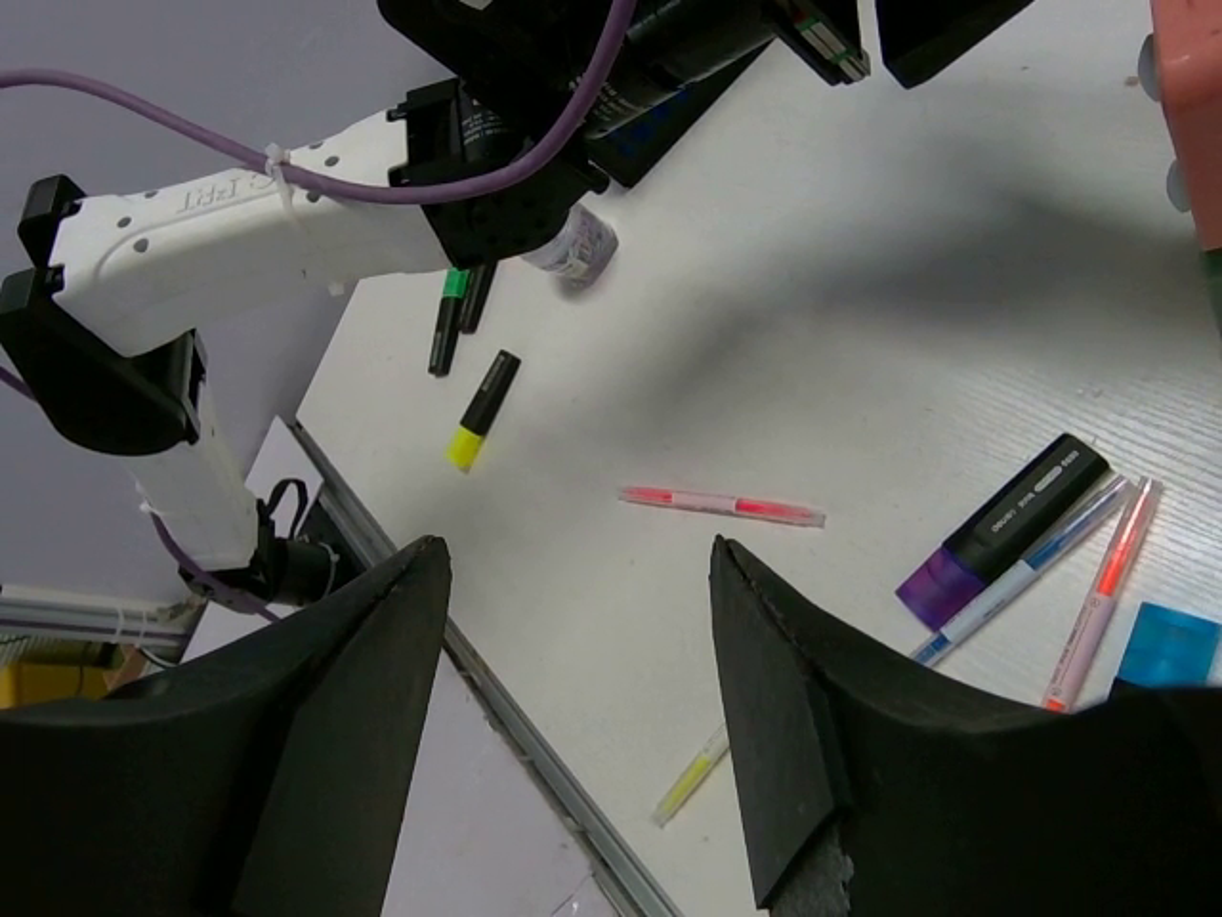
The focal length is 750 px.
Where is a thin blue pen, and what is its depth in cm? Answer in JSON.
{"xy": [1012, 583], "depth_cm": 32.9}
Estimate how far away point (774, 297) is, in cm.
46.8
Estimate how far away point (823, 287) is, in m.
0.445
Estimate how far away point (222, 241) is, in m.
0.343
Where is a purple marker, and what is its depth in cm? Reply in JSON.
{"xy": [990, 543], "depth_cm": 33.1}
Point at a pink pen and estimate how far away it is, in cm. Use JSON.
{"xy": [745, 507], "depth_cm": 43.5}
